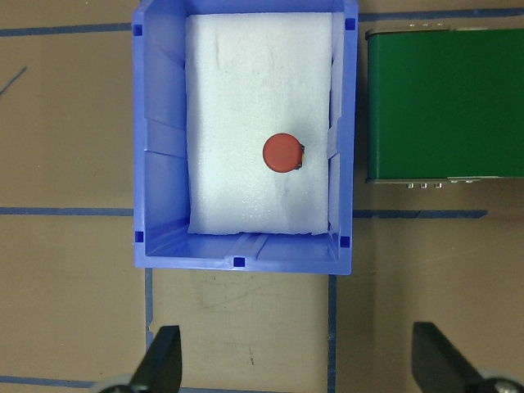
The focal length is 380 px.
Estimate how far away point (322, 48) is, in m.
0.43
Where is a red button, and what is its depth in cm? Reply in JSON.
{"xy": [282, 151], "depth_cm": 36.6}
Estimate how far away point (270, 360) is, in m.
0.49
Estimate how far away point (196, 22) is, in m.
0.45
